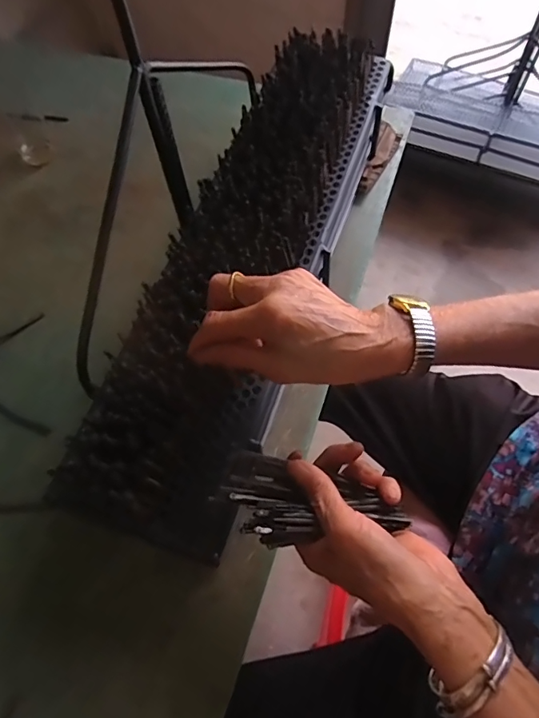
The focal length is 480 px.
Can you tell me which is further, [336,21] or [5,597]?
[336,21]

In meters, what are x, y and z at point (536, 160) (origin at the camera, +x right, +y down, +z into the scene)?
(0.654, -0.487, 1.175)

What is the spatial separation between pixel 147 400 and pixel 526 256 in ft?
4.446

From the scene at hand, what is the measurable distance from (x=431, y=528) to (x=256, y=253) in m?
0.367

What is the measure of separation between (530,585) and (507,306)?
0.706 feet

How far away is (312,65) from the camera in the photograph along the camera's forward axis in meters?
0.535

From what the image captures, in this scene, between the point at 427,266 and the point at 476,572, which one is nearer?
the point at 476,572

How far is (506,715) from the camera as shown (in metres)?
0.261

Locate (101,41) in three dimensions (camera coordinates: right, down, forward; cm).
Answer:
(-55.4, -104.8, 158.3)

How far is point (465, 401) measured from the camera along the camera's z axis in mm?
536

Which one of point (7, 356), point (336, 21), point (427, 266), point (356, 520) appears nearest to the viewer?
point (356, 520)

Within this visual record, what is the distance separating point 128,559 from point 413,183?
4.840 ft

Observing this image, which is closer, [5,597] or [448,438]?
[5,597]

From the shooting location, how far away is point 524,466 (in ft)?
1.549

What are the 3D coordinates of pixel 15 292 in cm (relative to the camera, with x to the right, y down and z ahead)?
(-30.4, -8.0, 57.3)

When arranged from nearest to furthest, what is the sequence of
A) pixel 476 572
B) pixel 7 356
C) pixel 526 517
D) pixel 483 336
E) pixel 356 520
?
pixel 356 520 < pixel 483 336 < pixel 526 517 < pixel 476 572 < pixel 7 356

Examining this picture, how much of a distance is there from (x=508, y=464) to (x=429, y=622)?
0.863 feet

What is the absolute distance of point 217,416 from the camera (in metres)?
0.396

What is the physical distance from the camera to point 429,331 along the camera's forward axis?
13.17 inches

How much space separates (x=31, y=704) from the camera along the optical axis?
37.9cm

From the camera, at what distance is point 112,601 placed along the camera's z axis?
0.412 metres

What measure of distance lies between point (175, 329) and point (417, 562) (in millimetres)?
250

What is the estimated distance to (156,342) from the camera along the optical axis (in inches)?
15.65
